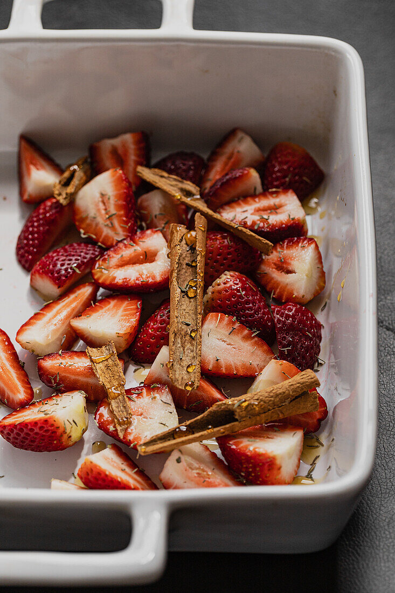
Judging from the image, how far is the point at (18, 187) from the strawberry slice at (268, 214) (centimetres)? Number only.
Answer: 13.0
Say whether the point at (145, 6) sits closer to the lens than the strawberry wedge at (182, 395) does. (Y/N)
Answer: N
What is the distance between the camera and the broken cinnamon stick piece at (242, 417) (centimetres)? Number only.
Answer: 34.9
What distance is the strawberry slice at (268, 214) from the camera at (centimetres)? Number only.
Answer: 42.2
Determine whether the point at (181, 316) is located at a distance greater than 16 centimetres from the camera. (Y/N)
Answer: Y
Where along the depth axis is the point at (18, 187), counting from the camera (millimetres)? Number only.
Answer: 461
